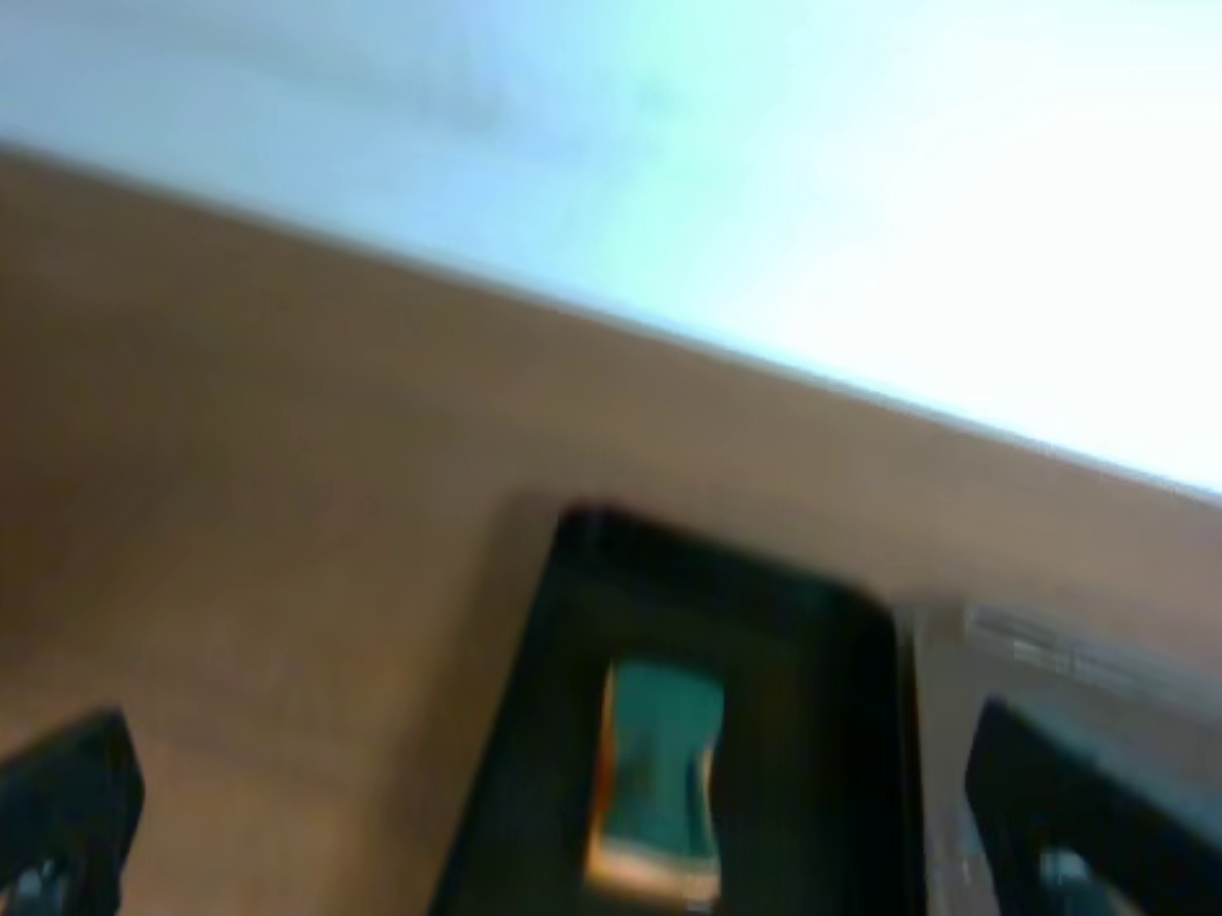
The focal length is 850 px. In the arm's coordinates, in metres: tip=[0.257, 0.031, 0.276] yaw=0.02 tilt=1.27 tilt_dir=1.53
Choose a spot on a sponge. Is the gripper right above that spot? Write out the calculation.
Sponge: at (652, 849)
Spot straight below the gripper: below the picture
Gap right in the picture ≈ 0.091 m
Gap up in the picture ≈ 0.091 m
Picture right, in the arm's axes = (cos(yaw), sin(yaw)) = (cos(0.02), sin(0.02)) = (1.000, 0.020)
Picture up, in the arm's axes = (-sin(yaw), cos(yaw)) = (-0.020, 1.000)
Move = gap right · picture right + gap up · picture up = 0.091 · (1.000, 0.020) + 0.091 · (-0.020, 1.000) = (0.089, 0.093) m
Target = tip + move = (0.257, 0.031) + (0.089, 0.093) = (0.346, 0.124) m
Distance to move = √(0.089² + 0.093²) = 0.129 m
Lined up (within 0.02 m)? 0.129 ≥ 0.02, so no
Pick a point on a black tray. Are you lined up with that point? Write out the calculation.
Black tray: at (657, 595)
Spot straight below the gripper: below the picture
Gap right in the picture ≈ 0.112 m
Gap up in the picture ≈ 0.242 m
Picture right, in the arm's axes = (cos(yaw), sin(yaw)) = (cos(0.02), sin(0.02)) = (1.000, 0.020)
Picture up, in the arm's axes = (-sin(yaw), cos(yaw)) = (-0.020, 1.000)
Move = gap right · picture right + gap up · picture up = 0.112 · (1.000, 0.020) + 0.242 · (-0.020, 1.000) = (0.107, 0.244) m
Target = tip + move = (0.257, 0.031) + (0.107, 0.244) = (0.364, 0.275) m
Distance to move = √(0.107² + 0.244²) = 0.266 m
Lined up (within 0.02 m)? 0.266 ≥ 0.02, so no
